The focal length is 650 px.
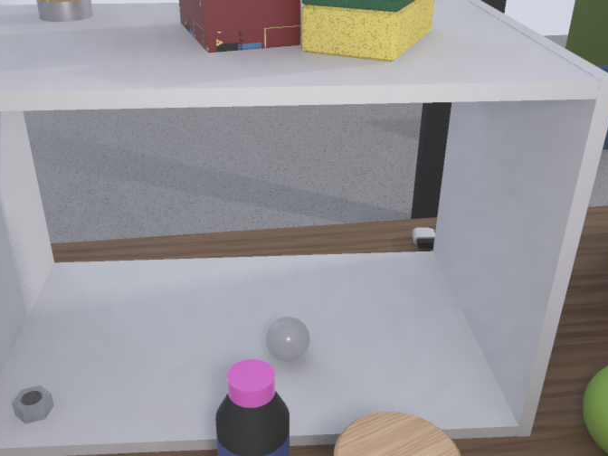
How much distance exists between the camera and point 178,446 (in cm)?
49.3

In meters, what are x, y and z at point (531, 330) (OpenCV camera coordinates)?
(0.166, 0.075, 0.481)

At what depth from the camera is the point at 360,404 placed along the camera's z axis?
0.53m

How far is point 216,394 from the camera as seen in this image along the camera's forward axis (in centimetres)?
53.4

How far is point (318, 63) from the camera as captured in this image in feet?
1.33

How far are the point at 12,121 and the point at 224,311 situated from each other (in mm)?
267

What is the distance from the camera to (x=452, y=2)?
0.59 meters

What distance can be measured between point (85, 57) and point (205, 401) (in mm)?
281

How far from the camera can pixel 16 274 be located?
59.4cm

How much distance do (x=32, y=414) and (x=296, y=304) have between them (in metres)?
0.26

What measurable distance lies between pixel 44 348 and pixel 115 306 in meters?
0.08

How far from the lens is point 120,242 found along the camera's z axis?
76.7 cm

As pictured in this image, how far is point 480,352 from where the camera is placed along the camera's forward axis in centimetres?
58.6

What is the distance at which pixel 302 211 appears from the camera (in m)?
2.50

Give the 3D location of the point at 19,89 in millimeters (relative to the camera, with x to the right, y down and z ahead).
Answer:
(-158, -77, 357)

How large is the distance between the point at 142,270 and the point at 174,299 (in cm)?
6.8

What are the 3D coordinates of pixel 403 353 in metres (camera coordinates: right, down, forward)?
(0.088, 0.112, 0.583)
